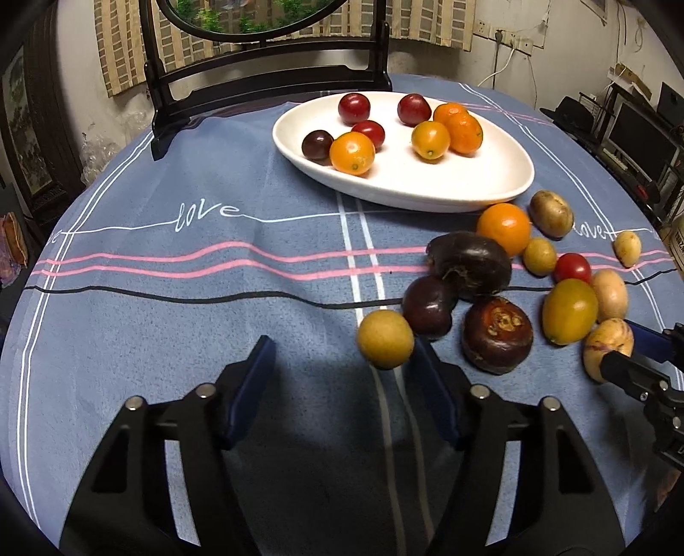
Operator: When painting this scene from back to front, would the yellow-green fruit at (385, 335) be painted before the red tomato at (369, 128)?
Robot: no
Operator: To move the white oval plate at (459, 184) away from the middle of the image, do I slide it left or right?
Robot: right
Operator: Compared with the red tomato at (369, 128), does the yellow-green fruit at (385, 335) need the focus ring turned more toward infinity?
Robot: no
